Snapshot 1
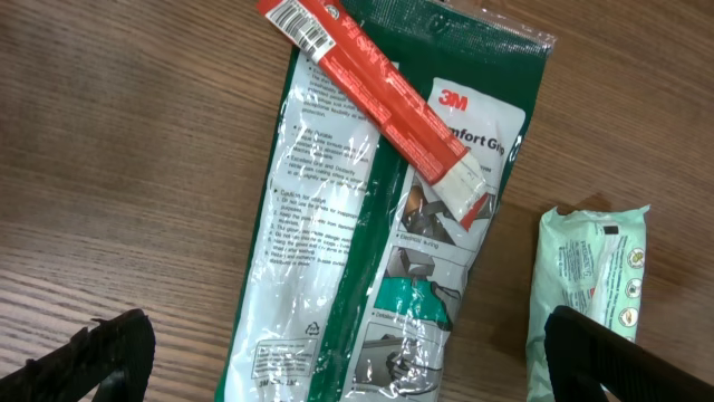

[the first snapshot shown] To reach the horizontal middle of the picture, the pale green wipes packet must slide left.
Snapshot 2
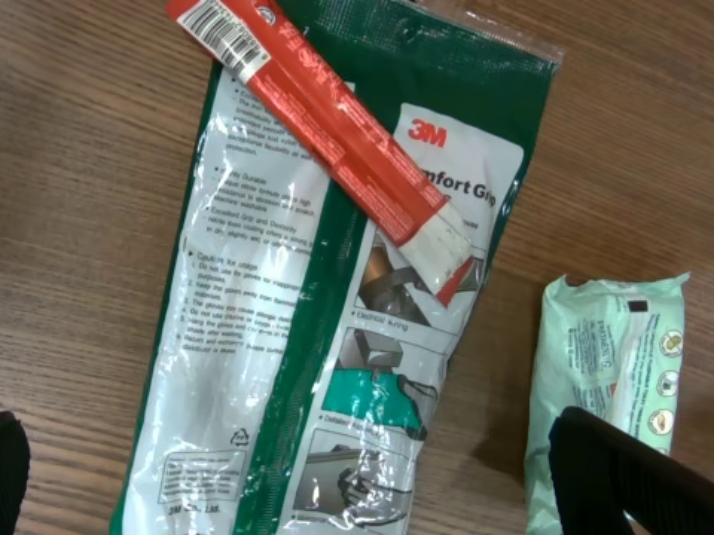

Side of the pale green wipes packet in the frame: right.
